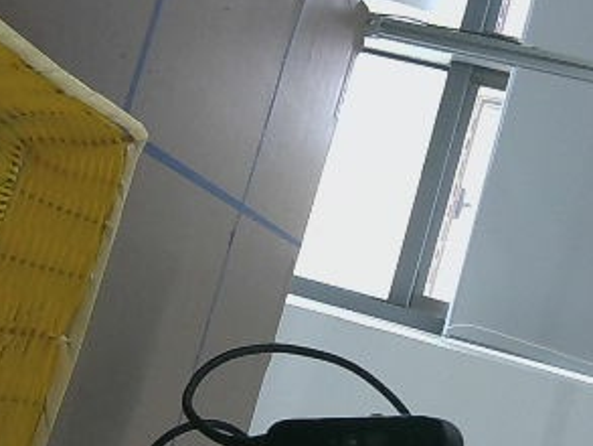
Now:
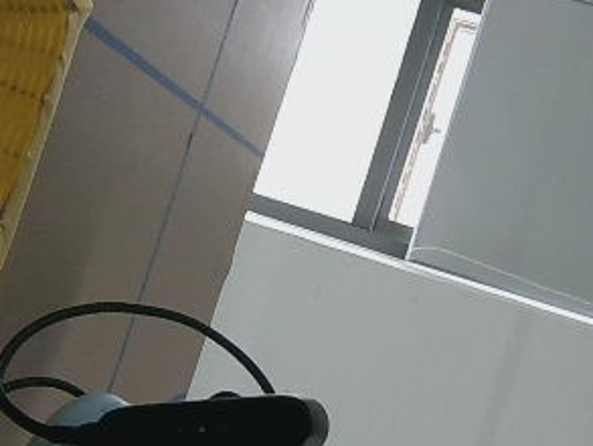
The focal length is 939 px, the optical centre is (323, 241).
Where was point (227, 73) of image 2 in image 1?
[265, 172]
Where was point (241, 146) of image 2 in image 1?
[280, 239]
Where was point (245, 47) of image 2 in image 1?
[281, 145]
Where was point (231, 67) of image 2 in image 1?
[268, 166]
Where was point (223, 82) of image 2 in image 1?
[261, 180]
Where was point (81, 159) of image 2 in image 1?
[134, 267]
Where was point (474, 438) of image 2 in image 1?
out of view
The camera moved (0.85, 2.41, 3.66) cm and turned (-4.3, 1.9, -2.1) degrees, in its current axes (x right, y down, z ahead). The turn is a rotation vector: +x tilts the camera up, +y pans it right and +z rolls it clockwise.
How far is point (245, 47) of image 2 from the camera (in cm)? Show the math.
In image 1: (281, 145)
Lens distortion: small
Corrected for the turn = (281, 145) rotated by (4.3, -1.9, 2.1) degrees = (254, 71)
Shift in y = 71 − 47 = 24 px
Pixels from centre = 71 − 241 = -170 px
Depth = (focal length × move down − pixels from centre × move ahead) / shift = (939 × 2.41 − (-170) × 3.66) / 24 = (2262.99 − (-622.2)) / 24 = 2885.19 / 24 = 120.2 cm
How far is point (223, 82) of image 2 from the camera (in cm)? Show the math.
In image 1: (261, 180)
Lens distortion: small
Corrected for the turn = (261, 180) rotated by (4.3, -1.9, 2.1) degrees = (233, 106)
Shift in y = 106 − 82 = 24 px
Pixels from centre = 106 − 241 = -135 px
Depth = (focal length × move down − pixels from centre × move ahead) / shift = (939 × 2.41 − (-135) × 3.66) / 24 = (2262.99 − (-494.1)) / 24 = 2757.09 / 24 = 114.9 cm
